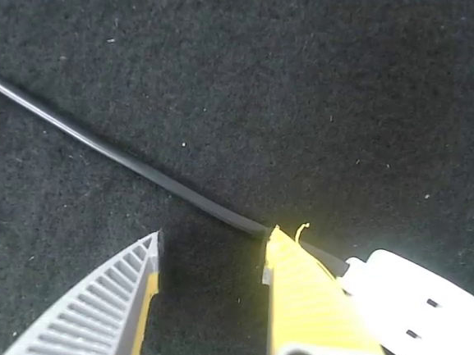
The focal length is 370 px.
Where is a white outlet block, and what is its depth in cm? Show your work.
Pixel: (416, 315)
Endpoints: (393, 353), (440, 276)
Size in the image = √((440 − 393)² + (353 − 276)²) = 90 px
True size ≈ 2.9 cm
Depth = focal length × true size / size in the image = 370 × 2.9 / 90 = 11.9 cm
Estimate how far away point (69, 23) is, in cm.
11.9
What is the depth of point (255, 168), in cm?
12.8
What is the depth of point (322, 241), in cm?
13.1
